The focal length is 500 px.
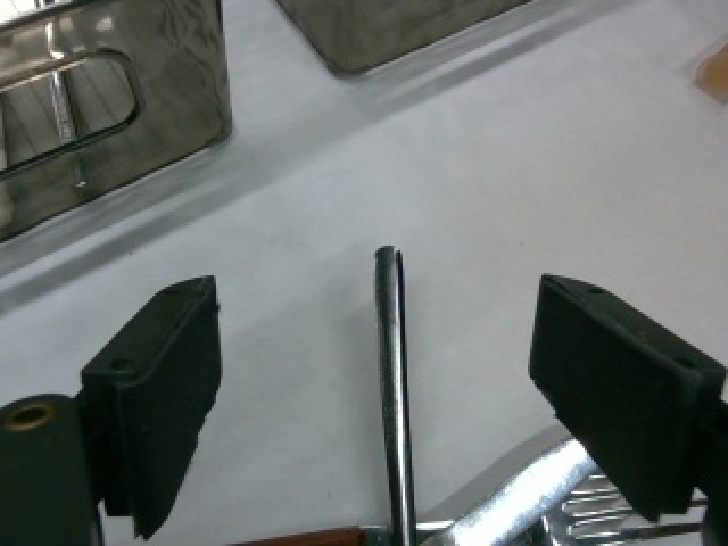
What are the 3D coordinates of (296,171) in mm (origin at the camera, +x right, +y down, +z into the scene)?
(-27, -40, 193)

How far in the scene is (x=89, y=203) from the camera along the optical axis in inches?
6.83

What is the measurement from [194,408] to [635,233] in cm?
19.0

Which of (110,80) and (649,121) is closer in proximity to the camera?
(110,80)

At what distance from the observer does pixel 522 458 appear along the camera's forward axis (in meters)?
0.163

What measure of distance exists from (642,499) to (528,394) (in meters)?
0.097

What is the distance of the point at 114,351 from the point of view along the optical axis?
0.069 metres

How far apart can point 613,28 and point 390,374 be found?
0.219 meters

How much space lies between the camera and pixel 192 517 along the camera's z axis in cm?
14.1

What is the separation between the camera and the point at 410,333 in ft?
0.571

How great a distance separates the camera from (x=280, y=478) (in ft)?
0.489

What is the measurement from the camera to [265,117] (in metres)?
0.201

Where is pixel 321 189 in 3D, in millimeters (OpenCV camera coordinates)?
(-17, -32, 191)

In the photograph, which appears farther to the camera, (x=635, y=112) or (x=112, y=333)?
(x=635, y=112)

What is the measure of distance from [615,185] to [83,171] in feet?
0.680

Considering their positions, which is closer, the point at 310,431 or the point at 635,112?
the point at 310,431

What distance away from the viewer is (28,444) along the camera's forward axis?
5.7 cm

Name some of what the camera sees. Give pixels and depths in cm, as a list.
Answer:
- spoon (392, 387): 15.3 cm
- fork (594, 513): 16.0 cm
- tabletop (494, 192): 20.4 cm
